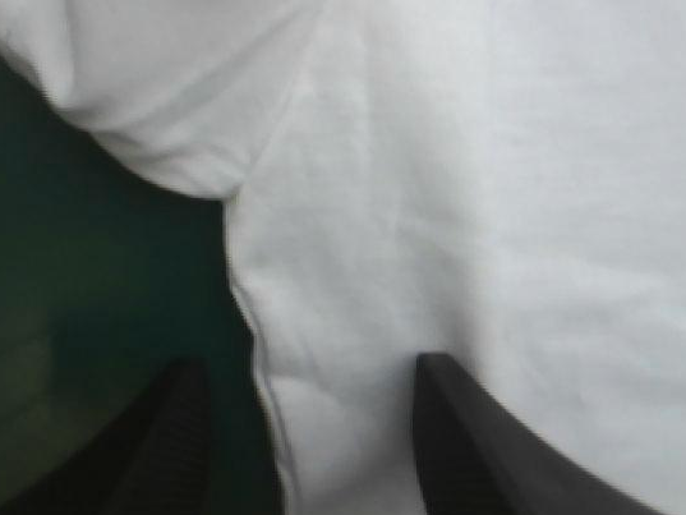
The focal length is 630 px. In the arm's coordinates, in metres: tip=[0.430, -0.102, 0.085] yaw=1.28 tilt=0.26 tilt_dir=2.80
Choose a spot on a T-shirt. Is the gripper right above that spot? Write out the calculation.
T-shirt: at (459, 156)
Spot straight below the gripper: (316, 400)
Error right in the picture ~ 0.027 m
Error up in the picture ~ 0.045 m
Picture right, in the arm's axes = (cos(yaw), sin(yaw)) = (cos(1.28), sin(1.28)) = (0.287, 0.958)
Picture up, in the arm's axes = (-sin(yaw), cos(yaw)) = (-0.958, 0.287)
Move = error right * picture right + error up * picture up = 0.027 * (0.287, 0.958) + 0.045 * (-0.958, 0.287) = (-0.035, 0.039) m
Goal = tip + move = (0.430, -0.102) + (-0.035, 0.039) = (0.395, -0.063) m
Distance to move = sqrt((-0.035)**2 + 0.039**2) = 0.052 m
Lined up (within 0.02 m)? 0.052 >= 0.02, so no
